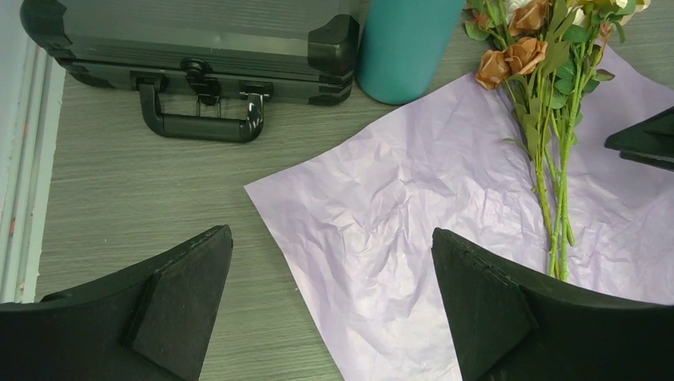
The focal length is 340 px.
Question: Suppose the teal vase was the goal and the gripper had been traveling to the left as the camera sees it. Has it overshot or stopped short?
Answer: overshot

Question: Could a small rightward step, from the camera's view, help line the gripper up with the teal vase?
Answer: yes

